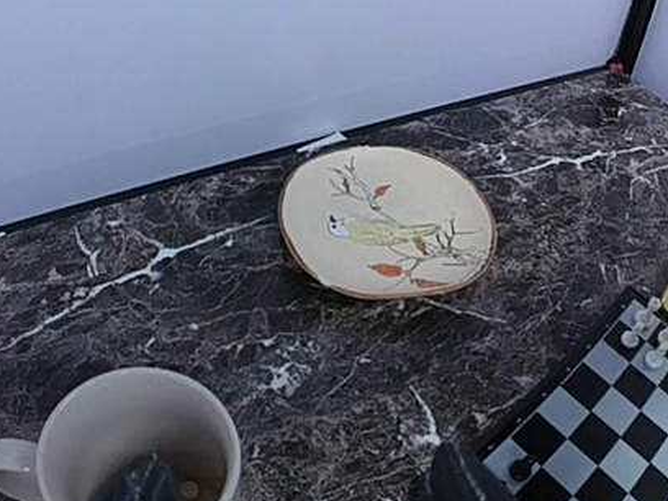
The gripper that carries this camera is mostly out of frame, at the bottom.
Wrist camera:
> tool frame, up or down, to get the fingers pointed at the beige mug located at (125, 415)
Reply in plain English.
For pointing at the beige mug located at (125, 415), the required vertical shift in the end effector's frame is down.
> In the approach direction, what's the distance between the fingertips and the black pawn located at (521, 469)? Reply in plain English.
Approx. 6.0 inches.
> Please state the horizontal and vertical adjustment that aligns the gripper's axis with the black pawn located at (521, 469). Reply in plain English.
Translate 5.9 inches to the right and 8.5 inches down.
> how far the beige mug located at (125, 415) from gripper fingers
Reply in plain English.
roughly 7.9 inches
